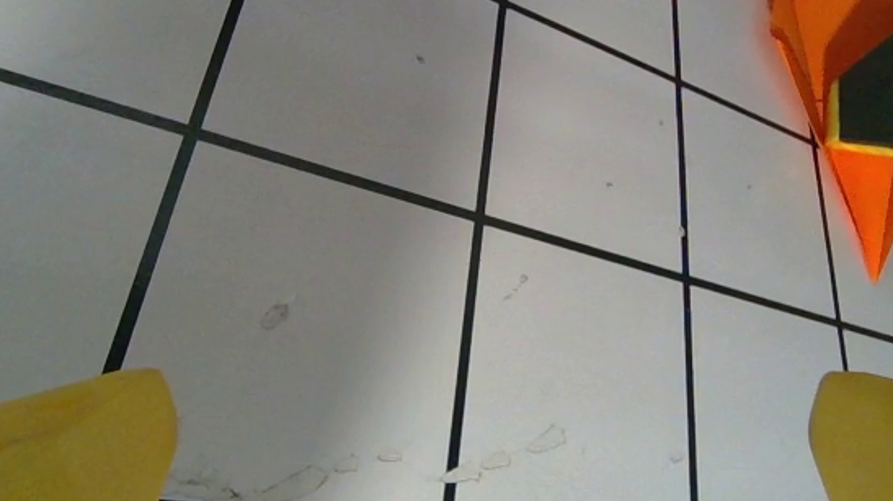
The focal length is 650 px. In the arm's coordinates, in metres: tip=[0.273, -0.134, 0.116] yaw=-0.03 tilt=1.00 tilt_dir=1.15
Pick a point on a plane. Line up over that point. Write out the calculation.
Plane: at (838, 20)
Going straight down, the gripper lands at: (293, 431)
Offset right in the image ≈ 0.271 m
Offset up in the image ≈ 0.219 m
Image right, in the arm's axes = (cos(yaw), sin(yaw)) = (cos(-0.03), sin(-0.03)) = (1.000, -0.030)
Image up, in the arm's axes = (-sin(yaw), cos(yaw)) = (0.030, 1.000)
Move = offset right × image right + offset up × image up = 0.271 × (1.000, -0.030) + 0.219 × (0.030, 1.000) = (0.278, 0.211) m
Target = tip + move = (0.273, -0.134) + (0.278, 0.211) = (0.551, 0.077) m
Distance to move = √(0.278² + 0.211²) = 0.349 m
Already lined up (within 0.02 m)? 0.349 ≥ 0.02, so no
